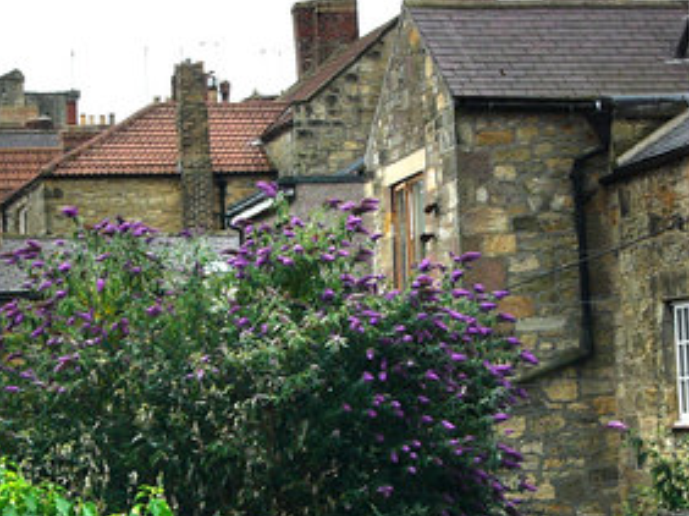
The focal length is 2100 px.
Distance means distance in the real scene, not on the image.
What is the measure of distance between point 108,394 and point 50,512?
664 centimetres

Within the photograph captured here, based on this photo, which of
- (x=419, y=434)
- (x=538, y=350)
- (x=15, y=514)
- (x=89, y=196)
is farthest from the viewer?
(x=89, y=196)

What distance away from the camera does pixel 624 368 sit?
80.4 ft

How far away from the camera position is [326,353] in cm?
1713

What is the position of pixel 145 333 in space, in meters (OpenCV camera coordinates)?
(-1.69, 0.64, 17.79)

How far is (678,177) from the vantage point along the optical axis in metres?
22.8

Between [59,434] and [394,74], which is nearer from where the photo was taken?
[59,434]

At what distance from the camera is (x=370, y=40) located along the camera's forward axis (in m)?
39.1

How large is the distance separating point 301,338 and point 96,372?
1900 mm

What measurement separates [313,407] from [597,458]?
8.39 meters

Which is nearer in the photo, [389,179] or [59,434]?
[59,434]

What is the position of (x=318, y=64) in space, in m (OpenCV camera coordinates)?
(-0.55, -4.17, 45.24)

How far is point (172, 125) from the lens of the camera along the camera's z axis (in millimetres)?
45393

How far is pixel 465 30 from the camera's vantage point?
1033 inches

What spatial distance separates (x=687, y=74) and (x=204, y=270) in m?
8.73

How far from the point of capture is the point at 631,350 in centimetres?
2424

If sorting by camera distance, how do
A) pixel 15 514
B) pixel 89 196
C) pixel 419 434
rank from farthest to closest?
pixel 89 196
pixel 419 434
pixel 15 514

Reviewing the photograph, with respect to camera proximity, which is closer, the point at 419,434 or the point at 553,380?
the point at 419,434

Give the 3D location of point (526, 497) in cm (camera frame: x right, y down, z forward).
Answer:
(206, 271, 2385)

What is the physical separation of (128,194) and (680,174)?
889 inches

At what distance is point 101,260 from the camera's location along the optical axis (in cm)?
1897

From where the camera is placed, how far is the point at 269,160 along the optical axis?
4250 centimetres

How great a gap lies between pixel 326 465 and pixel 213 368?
4.39ft
